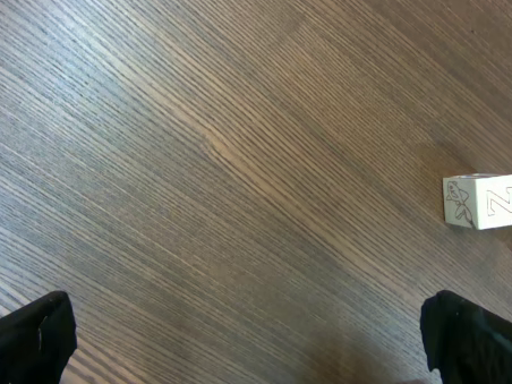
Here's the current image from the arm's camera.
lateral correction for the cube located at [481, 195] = right
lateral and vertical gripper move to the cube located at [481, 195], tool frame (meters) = 0.13 to the right, 0.03 down
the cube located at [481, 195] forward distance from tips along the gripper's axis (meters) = 0.12
